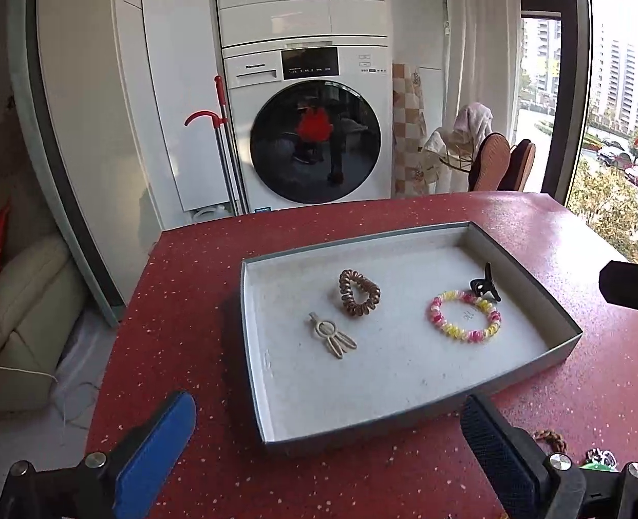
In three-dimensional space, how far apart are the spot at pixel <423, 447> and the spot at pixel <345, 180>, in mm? 1150 mm
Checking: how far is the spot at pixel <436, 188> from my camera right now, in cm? 133.1 cm
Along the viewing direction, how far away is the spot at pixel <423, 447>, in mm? 190 mm
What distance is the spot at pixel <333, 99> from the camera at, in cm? 105.4 cm
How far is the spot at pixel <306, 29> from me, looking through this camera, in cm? 89.1 cm
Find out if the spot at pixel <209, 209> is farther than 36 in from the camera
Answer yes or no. Yes
